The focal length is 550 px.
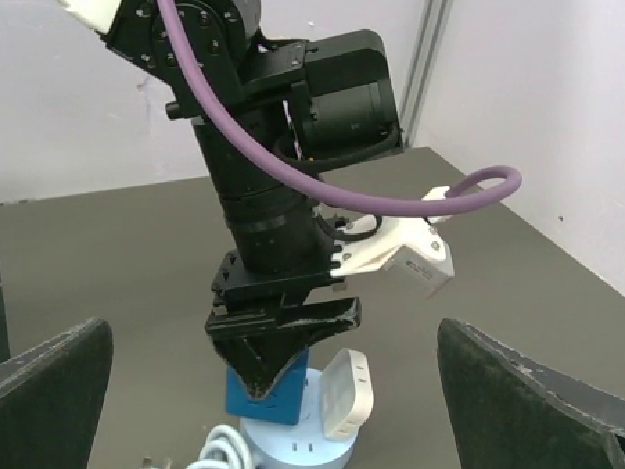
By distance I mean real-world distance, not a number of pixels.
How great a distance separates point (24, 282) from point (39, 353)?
1.731 ft

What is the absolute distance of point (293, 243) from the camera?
1.110 feet

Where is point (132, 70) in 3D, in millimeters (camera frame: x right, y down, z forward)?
(-249, -227, 747)

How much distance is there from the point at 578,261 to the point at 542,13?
0.335m

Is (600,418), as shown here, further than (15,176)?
No

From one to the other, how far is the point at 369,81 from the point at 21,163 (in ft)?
2.052

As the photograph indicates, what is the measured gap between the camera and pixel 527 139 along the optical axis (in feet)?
2.612

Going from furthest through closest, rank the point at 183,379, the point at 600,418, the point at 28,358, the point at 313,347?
1. the point at 313,347
2. the point at 183,379
3. the point at 28,358
4. the point at 600,418

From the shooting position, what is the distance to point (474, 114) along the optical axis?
0.878 m

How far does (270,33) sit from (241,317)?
58.2 centimetres

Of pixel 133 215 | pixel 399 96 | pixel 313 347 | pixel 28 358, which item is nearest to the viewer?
pixel 28 358

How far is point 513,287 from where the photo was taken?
2.231ft

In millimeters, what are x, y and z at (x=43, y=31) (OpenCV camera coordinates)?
(-336, -254, 670)

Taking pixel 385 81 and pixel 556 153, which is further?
pixel 556 153

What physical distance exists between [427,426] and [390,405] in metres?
0.038

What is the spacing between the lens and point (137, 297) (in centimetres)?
57.5

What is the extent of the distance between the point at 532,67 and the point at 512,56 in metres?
0.042

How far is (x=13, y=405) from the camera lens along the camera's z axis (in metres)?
0.090

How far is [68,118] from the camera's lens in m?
0.742

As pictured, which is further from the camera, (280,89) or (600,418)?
(280,89)

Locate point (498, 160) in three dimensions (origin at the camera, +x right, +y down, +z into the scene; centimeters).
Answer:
(28.4, -11.3, 85.1)

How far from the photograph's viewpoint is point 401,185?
2.797 ft

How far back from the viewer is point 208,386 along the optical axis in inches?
19.49
